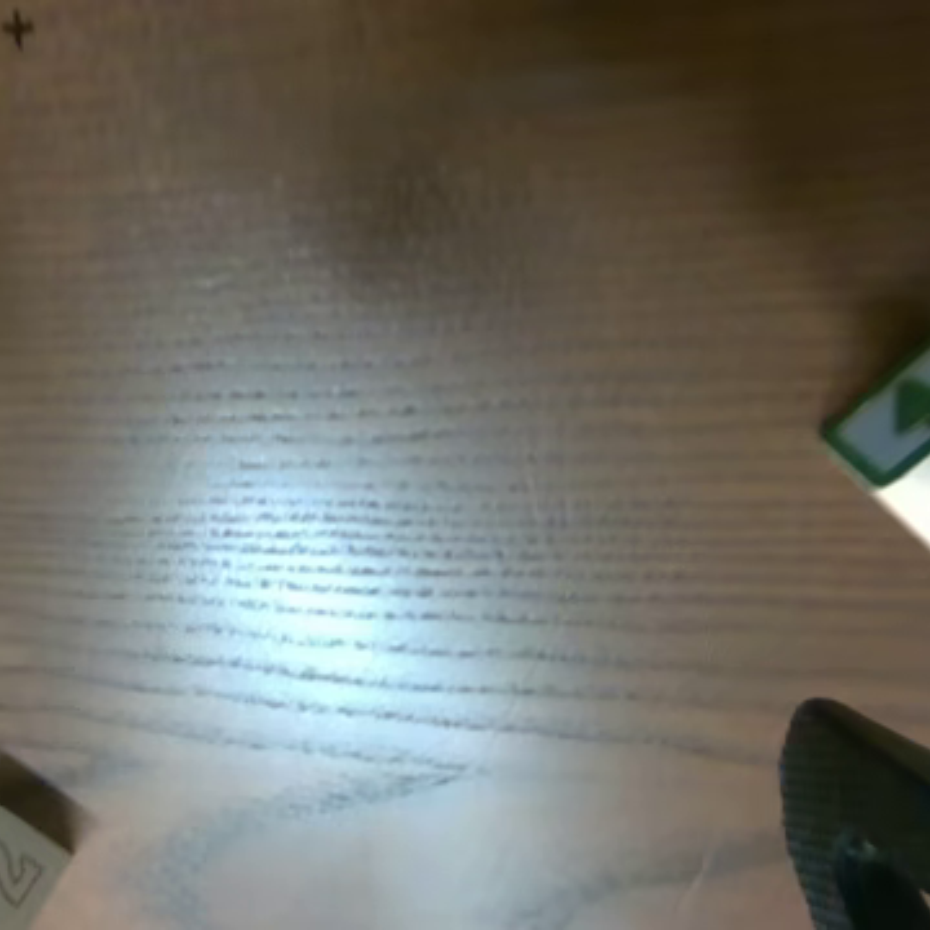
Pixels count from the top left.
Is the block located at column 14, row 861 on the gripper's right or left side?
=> left
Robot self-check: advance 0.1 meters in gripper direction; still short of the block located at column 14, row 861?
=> nope
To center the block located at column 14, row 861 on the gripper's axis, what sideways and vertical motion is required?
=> 0.088 meters to the left; 0.107 meters down
